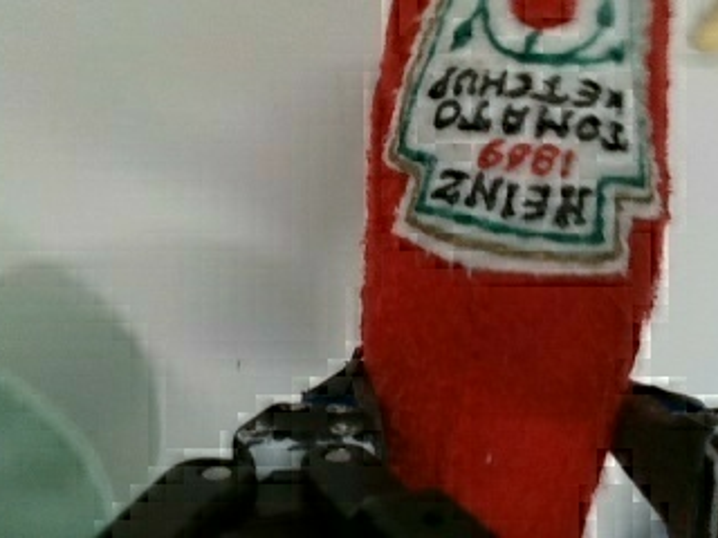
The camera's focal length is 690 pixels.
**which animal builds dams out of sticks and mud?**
a beaver

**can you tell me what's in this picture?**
a red, fuzzy-looking ketchup bottle with a white label, seen upside down by a dark gripper, with a pale surface behind it and part of something light green at the lower left.

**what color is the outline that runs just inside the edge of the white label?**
dark green

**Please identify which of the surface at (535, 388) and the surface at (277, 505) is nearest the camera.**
the surface at (277, 505)

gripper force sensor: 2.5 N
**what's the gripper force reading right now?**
the gripper force is 2.5 N.

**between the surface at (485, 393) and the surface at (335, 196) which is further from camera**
the surface at (335, 196)

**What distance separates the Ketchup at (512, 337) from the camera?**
0.139 meters

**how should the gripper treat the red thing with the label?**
hold it gently by its sides, since it looks soft and could squash.

